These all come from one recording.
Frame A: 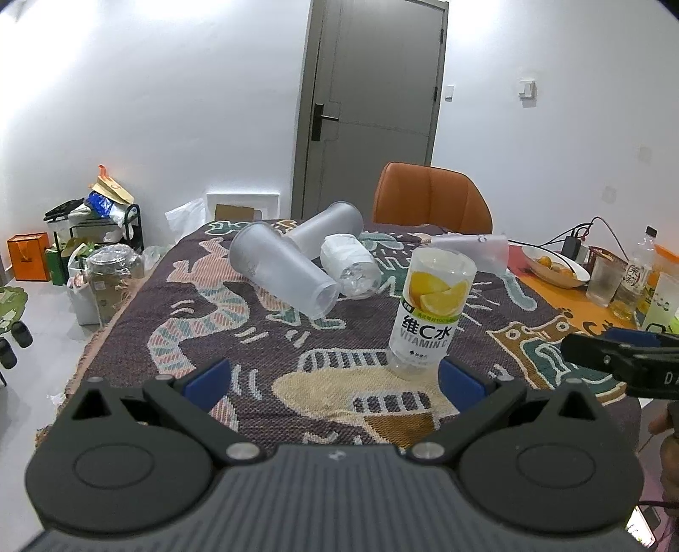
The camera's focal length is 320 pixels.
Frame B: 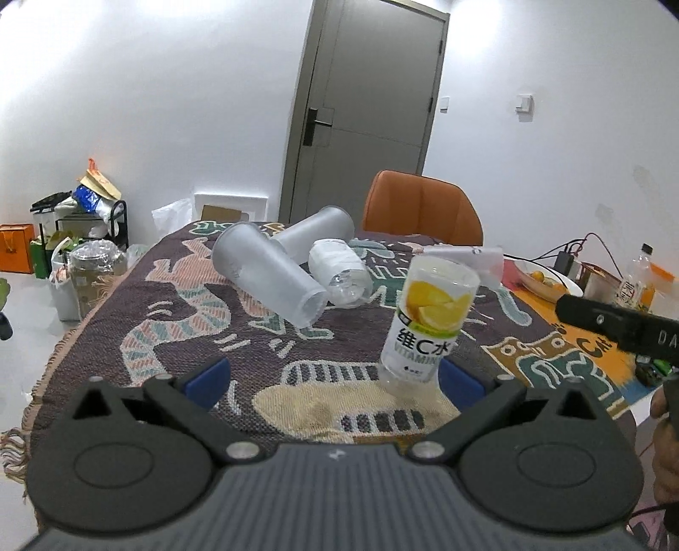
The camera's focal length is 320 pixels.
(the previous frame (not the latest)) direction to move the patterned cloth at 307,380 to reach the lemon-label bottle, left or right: right
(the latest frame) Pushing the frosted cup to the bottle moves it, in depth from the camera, closer
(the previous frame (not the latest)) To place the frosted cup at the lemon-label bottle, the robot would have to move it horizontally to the right in the image.
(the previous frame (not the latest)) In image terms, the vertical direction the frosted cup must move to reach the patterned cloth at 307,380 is down.
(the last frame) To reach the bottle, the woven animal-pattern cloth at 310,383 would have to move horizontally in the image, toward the right.
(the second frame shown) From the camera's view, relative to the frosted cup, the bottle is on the right.
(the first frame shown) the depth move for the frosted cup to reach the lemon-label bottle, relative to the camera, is closer
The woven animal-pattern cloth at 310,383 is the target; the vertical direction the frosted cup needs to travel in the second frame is down.
